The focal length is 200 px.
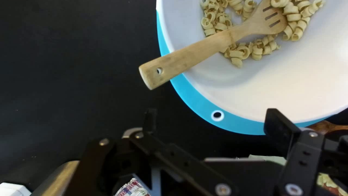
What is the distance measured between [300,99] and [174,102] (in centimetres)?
21.4

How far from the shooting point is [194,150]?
423 millimetres

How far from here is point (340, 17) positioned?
28.7cm

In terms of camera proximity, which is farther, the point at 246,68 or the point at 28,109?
the point at 28,109

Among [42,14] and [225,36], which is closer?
[225,36]

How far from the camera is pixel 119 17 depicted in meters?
0.361

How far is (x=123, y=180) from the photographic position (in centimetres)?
44.6

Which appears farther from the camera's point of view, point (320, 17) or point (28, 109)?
point (28, 109)

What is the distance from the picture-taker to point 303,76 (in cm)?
29.1

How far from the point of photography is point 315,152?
92 mm

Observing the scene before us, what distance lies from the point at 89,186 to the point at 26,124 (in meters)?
0.441

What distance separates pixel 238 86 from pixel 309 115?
95 mm

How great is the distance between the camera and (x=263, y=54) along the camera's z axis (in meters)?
0.347

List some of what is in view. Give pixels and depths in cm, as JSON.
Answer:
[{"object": "wooden spatula", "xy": [214, 43], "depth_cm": 24.0}]

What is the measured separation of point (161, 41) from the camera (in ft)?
0.711

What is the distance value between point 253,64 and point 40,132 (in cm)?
44.7

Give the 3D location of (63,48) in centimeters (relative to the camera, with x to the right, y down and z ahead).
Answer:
(-21.2, -9.5, 37.8)

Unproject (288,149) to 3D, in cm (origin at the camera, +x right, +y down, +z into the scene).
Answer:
(7.3, 3.3, 12.9)
